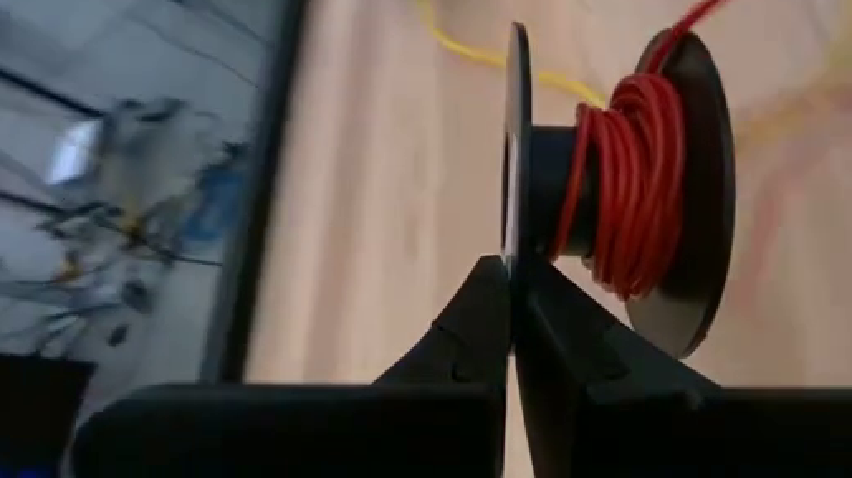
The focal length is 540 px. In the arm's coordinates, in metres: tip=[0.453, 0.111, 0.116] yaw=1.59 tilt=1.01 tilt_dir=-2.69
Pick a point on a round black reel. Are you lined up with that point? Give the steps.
Round black reel: at (670, 315)
Spot straight below the gripper: (675, 371)
Offset right in the image ≈ 0.025 m
Offset up in the image ≈ -0.007 m (measured parallel to the ground, though from here the point appears above the landing spot)
Image right, in the arm's axes = (cos(yaw), sin(yaw)) = (cos(1.59), sin(1.59)) = (-0.019, 1.000)
Image up, in the arm's axes = (-sin(yaw), cos(yaw)) = (-1.000, -0.019)
Move = offset right * image right + offset up * image up = 0.025 * (-0.019, 1.000) + (-0.007) * (-1.000, -0.019) = (0.007, 0.025) m
Goal = tip + move = (0.453, 0.111) + (0.007, 0.025) = (0.460, 0.136) m
Distance to move = sqrt(0.007^2 + 0.025^2) = 0.026 m
Lined up (within 0.02 m)? 0.026 >= 0.02, so no
